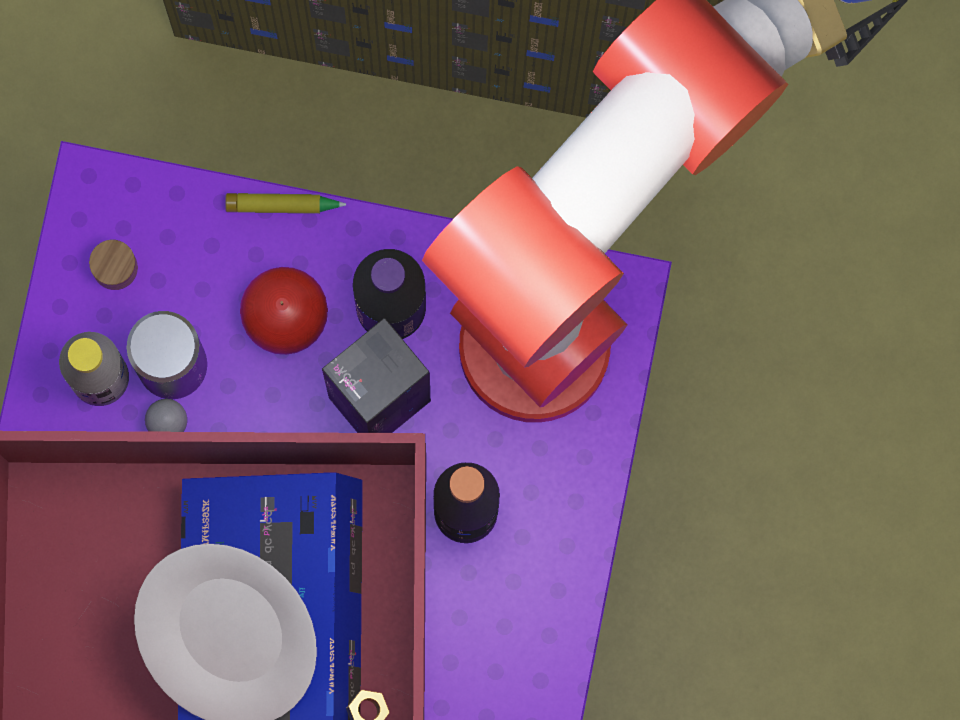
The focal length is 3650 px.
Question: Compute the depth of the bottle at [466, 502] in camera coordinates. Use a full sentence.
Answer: The distance from the camera to the bottle at [466, 502] comes out to 3.2 m.

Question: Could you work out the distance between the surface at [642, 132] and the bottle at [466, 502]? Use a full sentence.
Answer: A string stretched from the surface at [642, 132] to the bottle at [466, 502] would measure 0.5 m.

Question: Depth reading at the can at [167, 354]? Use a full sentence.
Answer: The distance from the camera to the can at [167, 354] is 3.3 m.

